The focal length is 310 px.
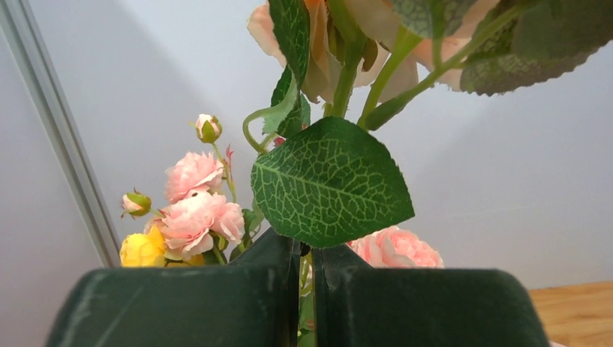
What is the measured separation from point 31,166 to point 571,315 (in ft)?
3.519

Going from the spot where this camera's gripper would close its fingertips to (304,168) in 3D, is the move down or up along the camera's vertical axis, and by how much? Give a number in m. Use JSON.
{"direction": "up", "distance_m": 0.021}

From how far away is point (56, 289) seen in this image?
498 millimetres

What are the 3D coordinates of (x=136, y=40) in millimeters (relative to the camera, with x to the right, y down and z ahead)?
(-289, -224, 507)

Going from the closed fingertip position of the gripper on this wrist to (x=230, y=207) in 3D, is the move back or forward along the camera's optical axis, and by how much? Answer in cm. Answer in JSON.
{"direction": "forward", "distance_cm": 15.6}

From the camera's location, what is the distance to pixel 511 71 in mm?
75

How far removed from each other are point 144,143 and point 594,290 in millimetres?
1042

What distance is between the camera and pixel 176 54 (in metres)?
0.519

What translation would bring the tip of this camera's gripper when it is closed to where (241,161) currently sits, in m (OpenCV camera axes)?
(-0.134, -0.047, 0.444)

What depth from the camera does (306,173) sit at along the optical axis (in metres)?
0.089

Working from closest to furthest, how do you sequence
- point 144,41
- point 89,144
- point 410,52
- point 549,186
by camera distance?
point 410,52, point 144,41, point 89,144, point 549,186

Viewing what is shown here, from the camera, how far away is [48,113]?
0.516 m

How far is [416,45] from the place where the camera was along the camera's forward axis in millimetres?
81

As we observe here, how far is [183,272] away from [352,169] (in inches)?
2.34

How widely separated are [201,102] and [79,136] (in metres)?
0.230

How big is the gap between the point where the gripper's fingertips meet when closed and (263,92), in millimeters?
442

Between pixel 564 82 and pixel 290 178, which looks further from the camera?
pixel 564 82

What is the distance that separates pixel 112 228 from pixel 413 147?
61.9 cm

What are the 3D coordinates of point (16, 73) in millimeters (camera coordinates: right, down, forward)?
(-458, -160, 479)

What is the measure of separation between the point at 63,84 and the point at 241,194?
353mm

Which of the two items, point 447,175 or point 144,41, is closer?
point 144,41

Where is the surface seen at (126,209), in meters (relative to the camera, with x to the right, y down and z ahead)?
(-0.216, 0.038, 0.359)

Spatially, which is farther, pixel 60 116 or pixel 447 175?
pixel 447 175

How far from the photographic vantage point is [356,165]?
87 millimetres

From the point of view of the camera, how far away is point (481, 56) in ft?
0.248

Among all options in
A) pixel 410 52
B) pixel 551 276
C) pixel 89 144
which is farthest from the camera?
pixel 551 276

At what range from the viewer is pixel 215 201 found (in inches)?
11.62
